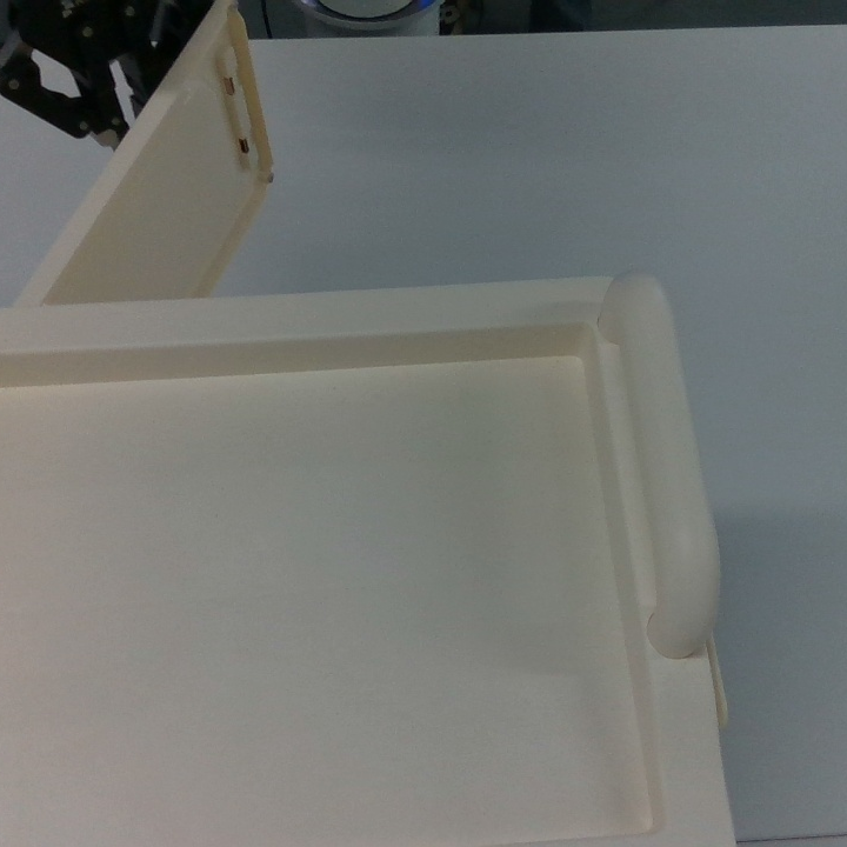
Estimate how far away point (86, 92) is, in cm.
57.0
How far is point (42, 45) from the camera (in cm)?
53.0
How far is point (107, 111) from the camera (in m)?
0.578
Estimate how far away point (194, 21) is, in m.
0.578
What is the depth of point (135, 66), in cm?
57.0
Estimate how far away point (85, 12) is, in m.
0.534
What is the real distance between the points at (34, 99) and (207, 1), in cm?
10.8
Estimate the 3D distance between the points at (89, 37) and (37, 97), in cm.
4.2
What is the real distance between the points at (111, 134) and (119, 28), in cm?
6.4
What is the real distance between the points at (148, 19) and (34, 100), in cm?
7.4
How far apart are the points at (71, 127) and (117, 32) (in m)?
0.057
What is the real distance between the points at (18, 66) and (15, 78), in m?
0.009
